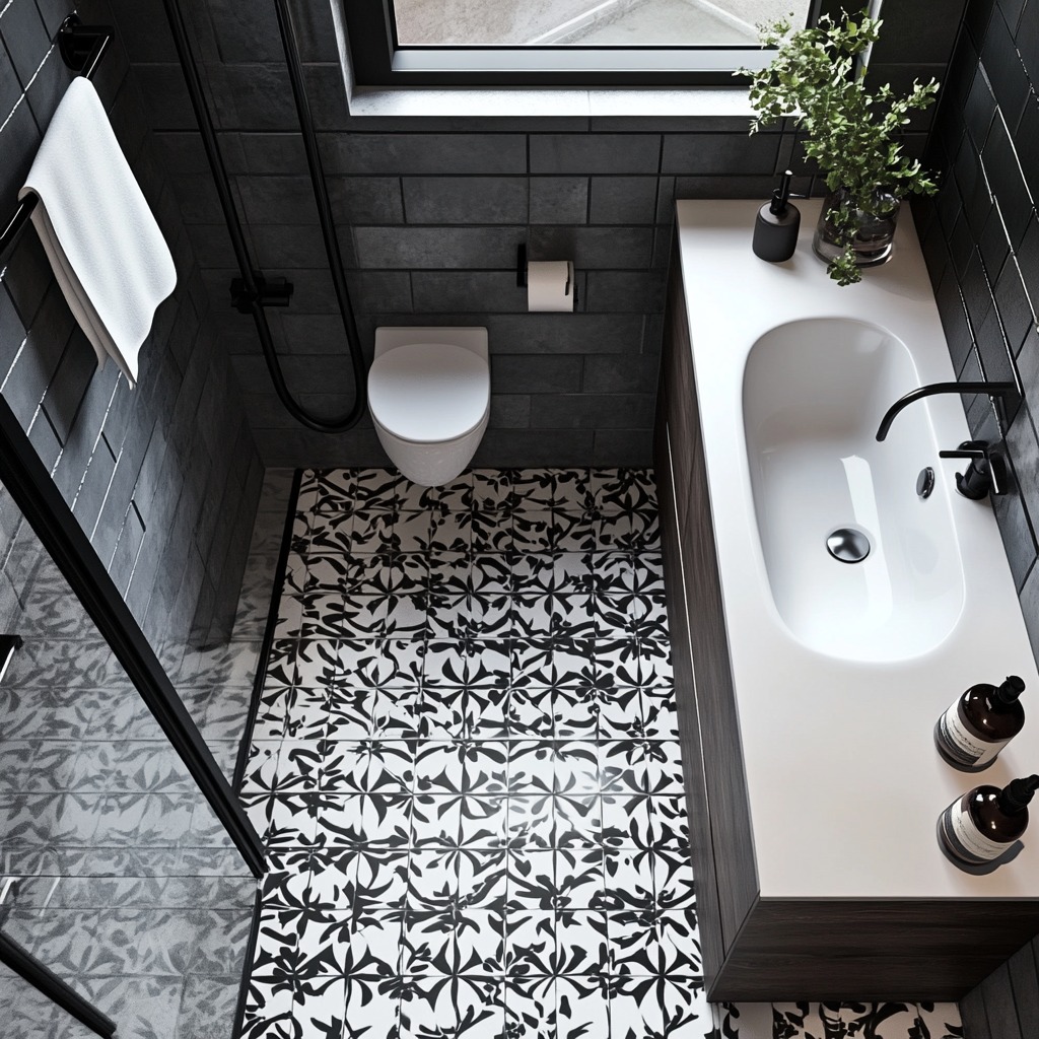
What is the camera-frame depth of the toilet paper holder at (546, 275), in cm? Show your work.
Opposite edges: (527, 247), (527, 310)
Real size across the line of sight ≈ 14.6 cm
Apparent size = 310 − 247 = 63 px
Focal length ≈ 1080 px
Distance from the camera = focal length × real size ÷ apparent size = 1080 × 14.6 ÷ 63 = 250.3 cm
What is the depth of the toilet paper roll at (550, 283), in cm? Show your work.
Opposite edges: (550, 260), (550, 312)
Real size across the line of sight ≈ 12.0 cm
Apparent size = 312 − 260 = 52 px
Distance from the camera = focal length × real size ÷ apparent size = 1080 × 12.0 ÷ 52 = 249.2 cm
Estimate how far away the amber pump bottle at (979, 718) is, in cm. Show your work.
Opposite edges: (1021, 678), (947, 764)
Real size across the line of sight ≈ 16.0 cm
Apparent size = √((1021 − 947)² + (764 − 678)²) = 113 px
Distance from the camera = focal length × real size ÷ apparent size = 1080 × 16.0 ÷ 113 = 152.9 cm
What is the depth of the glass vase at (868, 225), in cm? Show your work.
Opposite edges: (816, 226), (894, 237)
Real size across the line of sight ≈ 16.1 cm
Apparent size = √((894 − 816)² + (237 − 226)²) = 79 px
Distance from the camera = focal length × real size ÷ apparent size = 1080 × 16.1 ÷ 79 = 220.1 cm
